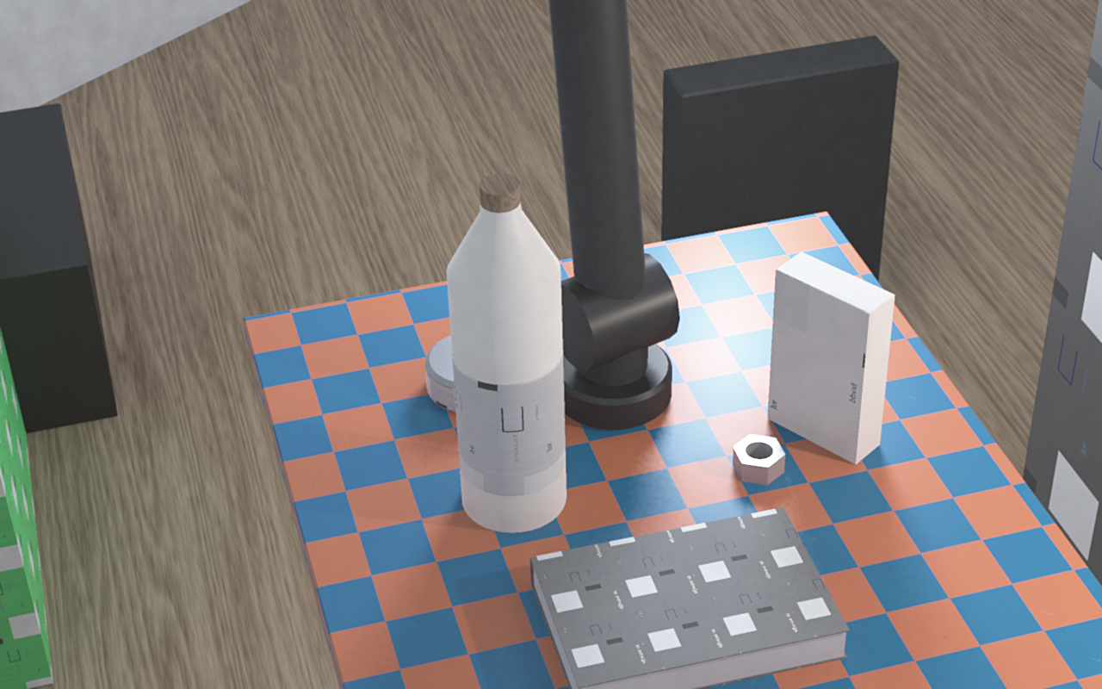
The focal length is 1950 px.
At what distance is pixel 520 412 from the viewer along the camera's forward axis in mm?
1535

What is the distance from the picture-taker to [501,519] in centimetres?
160.3

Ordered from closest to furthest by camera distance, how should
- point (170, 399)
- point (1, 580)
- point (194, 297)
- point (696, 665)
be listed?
point (696, 665) < point (1, 580) < point (170, 399) < point (194, 297)

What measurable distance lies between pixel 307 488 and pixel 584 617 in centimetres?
30.1

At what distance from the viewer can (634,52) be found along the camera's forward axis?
416.5 cm

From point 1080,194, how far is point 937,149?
1.800 metres

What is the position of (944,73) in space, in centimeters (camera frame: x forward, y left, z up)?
(405.9, -81.6, 56.2)

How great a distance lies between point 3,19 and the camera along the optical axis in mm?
3888

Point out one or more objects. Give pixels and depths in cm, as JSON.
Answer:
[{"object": "book", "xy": [689, 606], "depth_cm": 149.5}, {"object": "box", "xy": [829, 356], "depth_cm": 162.7}]

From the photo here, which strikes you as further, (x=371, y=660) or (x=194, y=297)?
(x=194, y=297)

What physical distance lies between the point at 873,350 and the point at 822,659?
26.9 cm

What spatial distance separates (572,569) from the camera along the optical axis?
153.1cm

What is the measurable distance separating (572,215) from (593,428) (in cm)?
20.1

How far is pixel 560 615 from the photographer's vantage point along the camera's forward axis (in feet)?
4.892

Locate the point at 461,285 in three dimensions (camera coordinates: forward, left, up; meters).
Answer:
(1.481, 0.068, 0.045)

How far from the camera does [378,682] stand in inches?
58.29

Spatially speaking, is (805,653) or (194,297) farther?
(194,297)

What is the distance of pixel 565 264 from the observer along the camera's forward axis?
6.291 ft
